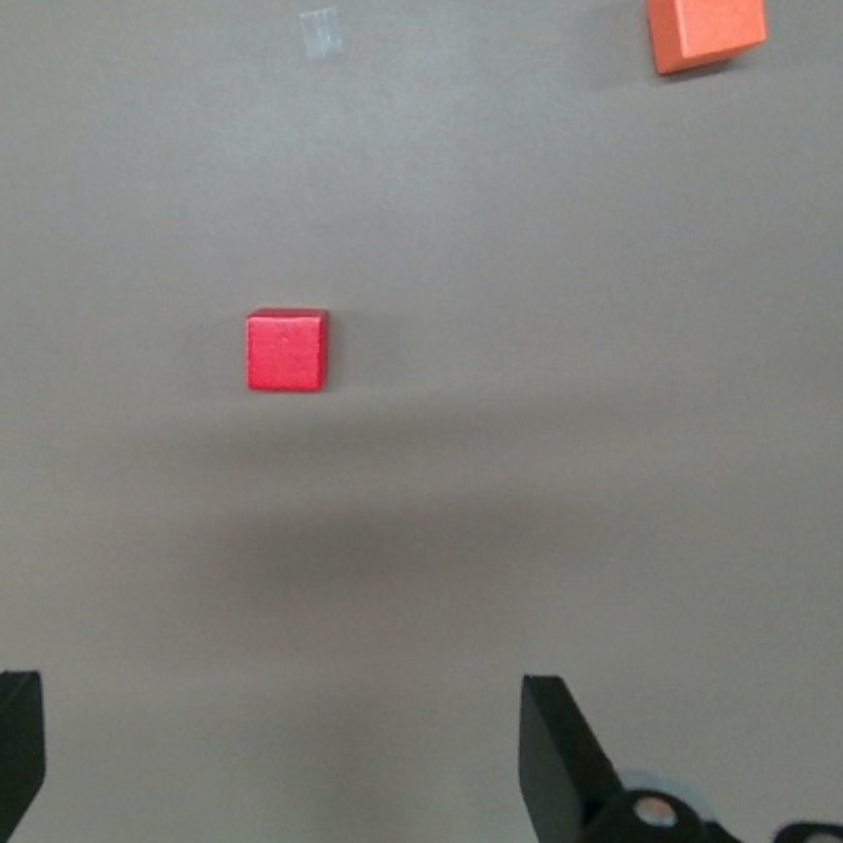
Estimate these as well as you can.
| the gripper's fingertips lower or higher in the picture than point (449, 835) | Higher |
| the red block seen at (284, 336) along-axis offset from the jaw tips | 14.2 inches |
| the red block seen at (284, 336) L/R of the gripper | Left |
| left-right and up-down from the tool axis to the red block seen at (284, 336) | Left: 0.9 inches, up: 2.5 inches |
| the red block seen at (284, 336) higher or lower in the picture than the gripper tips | Higher |
